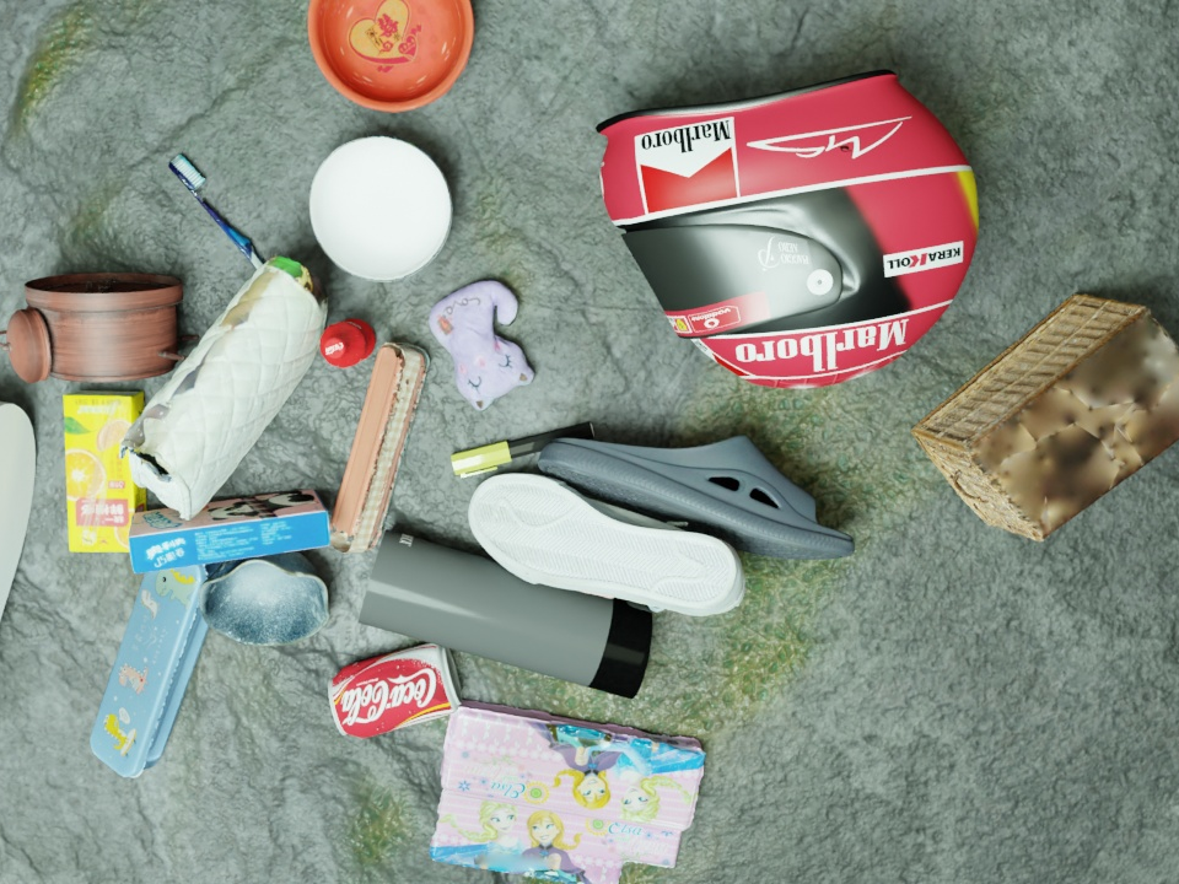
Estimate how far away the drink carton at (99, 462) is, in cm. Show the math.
Endpoints: (103, 392), (107, 552)
Actual span ≈ 13.5 cm
Apparent span = √((107 − 103)² + (552 − 392)²) = 160 px
Focal length ≈ 1130 px
Distance = focal length × actual span ÷ apparent span = 1130 × 13.5 ÷ 160 = 95.3 cm
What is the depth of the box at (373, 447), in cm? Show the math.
Endpoints: (406, 343), (349, 552)
Actual span ≈ 18.5 cm
Apparent span = √((406 − 349)² + (552 − 343)²) = 217 px
Distance = focal length × actual span ÷ apparent span = 1130 × 18.5 ÷ 217 = 96.3 cm
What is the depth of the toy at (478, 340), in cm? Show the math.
Endpoints: (461, 288), (509, 392)
Actual span ≈ 9.6 cm
Apparent span = √((509 − 461)² + (392 − 288)²) = 115 px
Distance = focal length × actual span ÷ apparent span = 1130 × 9.6 ÷ 115 = 94.3 cm
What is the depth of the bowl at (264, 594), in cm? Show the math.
Endpoints: (200, 601), (329, 601)
Actual span ≈ 10.9 cm
Apparent span = 329 − 200 = 129 px
Distance = focal length × actual span ÷ apparent span = 1130 × 10.9 ÷ 129 = 95.5 cm
